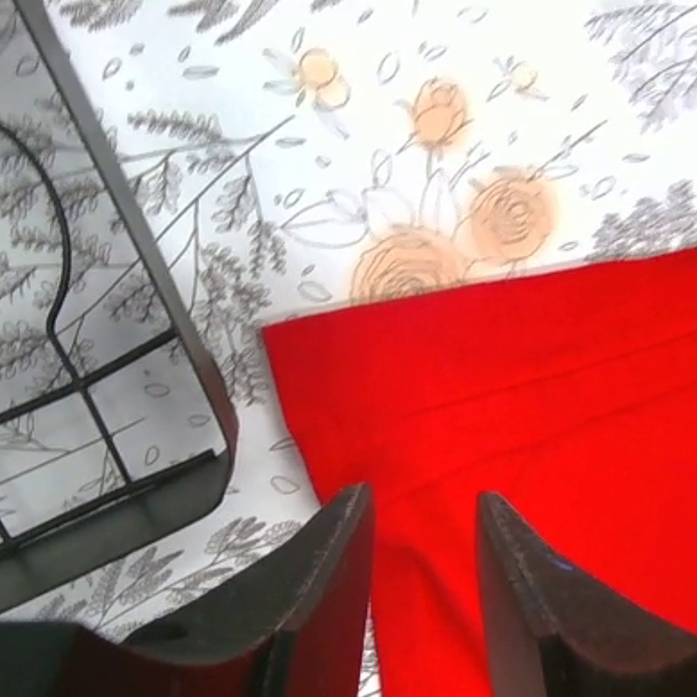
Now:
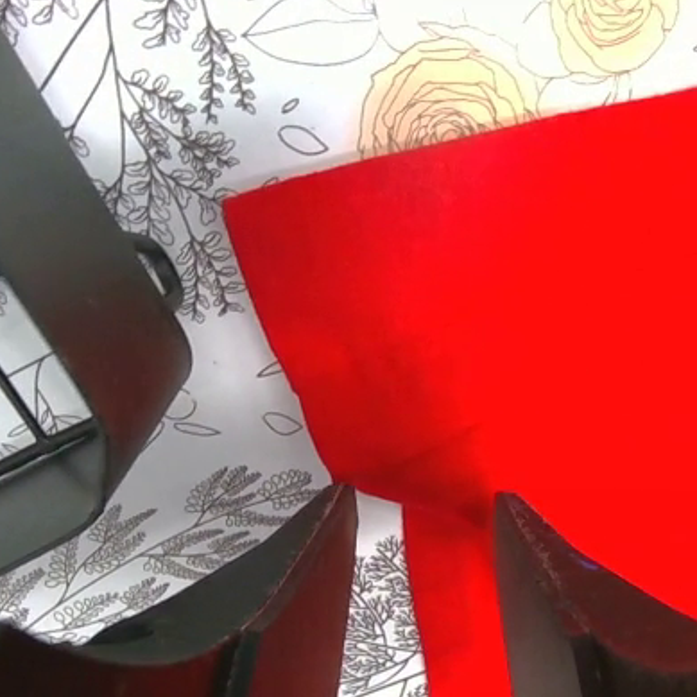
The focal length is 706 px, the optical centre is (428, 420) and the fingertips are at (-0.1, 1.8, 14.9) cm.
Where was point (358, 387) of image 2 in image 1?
[343, 458]
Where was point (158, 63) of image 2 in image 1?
[225, 241]
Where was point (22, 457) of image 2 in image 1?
[108, 498]
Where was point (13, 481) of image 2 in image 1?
[101, 514]
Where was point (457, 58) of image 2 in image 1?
[416, 246]
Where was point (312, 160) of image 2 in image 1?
[320, 304]
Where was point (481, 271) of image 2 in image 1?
[429, 379]
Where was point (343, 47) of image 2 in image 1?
[344, 237]
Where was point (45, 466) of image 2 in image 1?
[124, 505]
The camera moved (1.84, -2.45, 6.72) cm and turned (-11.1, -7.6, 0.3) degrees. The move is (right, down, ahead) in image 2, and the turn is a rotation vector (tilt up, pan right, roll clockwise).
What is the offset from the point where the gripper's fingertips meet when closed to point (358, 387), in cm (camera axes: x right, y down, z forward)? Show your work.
In image 1: (343, 458)
Lens distortion: small
Without the rotation = (343, 458) rotated by (11.1, 7.6, -0.3) degrees = (437, 321)
Disparity in x = 437 − 358 = 79 px
Pixels from centre = 437 − 428 = 9 px
Depth = (focal length × move right − pixels from centre × move ahead) / disparity = (706 × 1.84 − 9 × 6.72) / 79 = (1299.04 − 60.48) / 79 = 1238.56 / 79 = 15.7 cm
Right of the camera = (x − centre x) × depth / focal length = (358 − 428) × 15.7 / 706 = -1.6 cm
Down from the camera = (y − centre y) × depth / focal length = (387 − 420) × 15.7 / 706 = -0.7 cm
Offset = (right, down, depth) − fingertips = (-1.6, -0.7, 15.7) − (-0.1, 1.8, 14.9) = (-1.5, -2.5, 0.8) cm
Would the fingertips close on that exact spot? no
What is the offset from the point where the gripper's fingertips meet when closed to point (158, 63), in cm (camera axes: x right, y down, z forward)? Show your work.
In image 1: (225, 241)
Lens distortion: small
Without the rotation = (225, 241) rotated by (11.1, 7.6, -0.3) degrees = (312, 95)
Disparity in x = 312 − 158 = 154 px
Pixels from centre = 312 − 428 = -116 px
Depth = (focal length × move right − pixels from centre × move ahead) / disparity = (706 × 1.84 − (-116) × 6.72) / 154 = (1299.04 − (-779.52)) / 154 = 2078.56 / 154 = 13.5 cm
Right of the camera = (x − centre x) × depth / focal length = (158 − 428) × 13.5 / 706 = -5.2 cm
Down from the camera = (y − centre y) × depth / focal length = (63 − 420) × 13.5 / 706 = -6.8 cm
Offset = (right, down, depth) − fingertips = (-5.2, -6.8, 13.5) − (-0.1, 1.8, 14.9) = (-5.1, -8.6, -1.4) cm
Would the fingertips close on that exact spot? no
